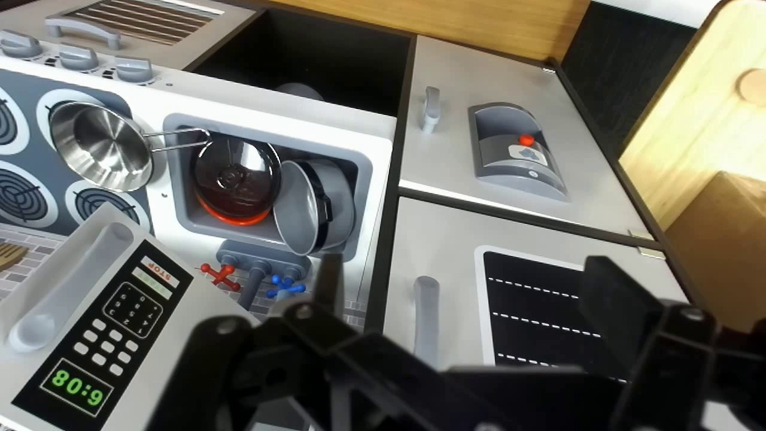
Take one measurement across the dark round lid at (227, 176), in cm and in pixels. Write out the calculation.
Physical span ≈ 11.2 cm
Endpoints: (193, 170), (279, 185)
Apparent span = √((279 − 193)² + (185 − 170)²) = 87 px
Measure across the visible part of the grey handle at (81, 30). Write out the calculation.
Physical span ≈ 10.4 cm
Endpoints: (45, 23), (120, 39)
Apparent span = √((120 − 45)² + (39 − 23)²) = 77 px
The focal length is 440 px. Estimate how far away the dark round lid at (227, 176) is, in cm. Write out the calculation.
Distance from the camera = focal length × physical span ÷ apparent span = 440 × 11.2 ÷ 87 = 56.6 cm
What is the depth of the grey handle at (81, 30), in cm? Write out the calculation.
Distance from the camera = focal length × physical span ÷ apparent span = 440 × 10.4 ÷ 77 = 59.4 cm
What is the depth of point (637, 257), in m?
0.443
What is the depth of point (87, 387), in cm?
26.3
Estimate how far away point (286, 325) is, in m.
0.111
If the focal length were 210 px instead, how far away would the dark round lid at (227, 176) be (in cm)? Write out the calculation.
Distance from the camera = focal length × physical span ÷ apparent span = 210 × 11.2 ÷ 87 = 27.0 cm
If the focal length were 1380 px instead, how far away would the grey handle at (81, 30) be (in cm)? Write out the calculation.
Distance from the camera = focal length × physical span ÷ apparent span = 1380 × 10.4 ÷ 77 = 186.4 cm
